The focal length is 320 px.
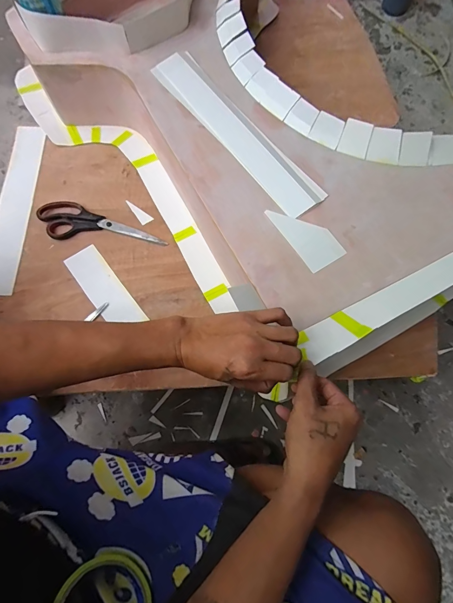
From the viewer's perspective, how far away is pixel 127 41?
534 mm

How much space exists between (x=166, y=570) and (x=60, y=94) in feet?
2.482

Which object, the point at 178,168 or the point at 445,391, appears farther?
the point at 445,391

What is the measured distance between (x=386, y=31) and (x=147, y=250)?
127.2 cm

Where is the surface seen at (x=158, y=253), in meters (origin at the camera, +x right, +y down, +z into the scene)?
(-0.125, -0.087, 0.585)

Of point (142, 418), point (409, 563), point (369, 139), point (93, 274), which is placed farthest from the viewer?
point (142, 418)

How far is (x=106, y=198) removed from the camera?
0.615 meters

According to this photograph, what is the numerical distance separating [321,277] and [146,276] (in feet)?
1.002

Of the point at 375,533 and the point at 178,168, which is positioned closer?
the point at 375,533

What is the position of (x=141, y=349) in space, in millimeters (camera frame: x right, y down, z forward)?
(-87, 49, 328)

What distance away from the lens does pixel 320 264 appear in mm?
439

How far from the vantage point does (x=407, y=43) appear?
44.96 inches

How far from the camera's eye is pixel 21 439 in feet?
1.293

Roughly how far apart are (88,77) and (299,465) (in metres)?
0.689

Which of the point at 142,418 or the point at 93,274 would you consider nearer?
the point at 93,274

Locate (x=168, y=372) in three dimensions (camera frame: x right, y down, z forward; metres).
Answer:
(-0.094, 0.116, 0.516)

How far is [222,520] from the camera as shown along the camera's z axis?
33.9 cm

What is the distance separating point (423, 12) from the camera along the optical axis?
1206mm

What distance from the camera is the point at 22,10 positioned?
0.511 metres

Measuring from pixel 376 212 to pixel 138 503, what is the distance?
0.495 m

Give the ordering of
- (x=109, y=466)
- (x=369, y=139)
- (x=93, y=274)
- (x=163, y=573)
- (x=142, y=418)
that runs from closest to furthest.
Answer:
(x=163, y=573)
(x=109, y=466)
(x=369, y=139)
(x=93, y=274)
(x=142, y=418)

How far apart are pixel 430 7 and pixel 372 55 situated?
0.812 metres

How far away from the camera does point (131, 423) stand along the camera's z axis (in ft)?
2.356
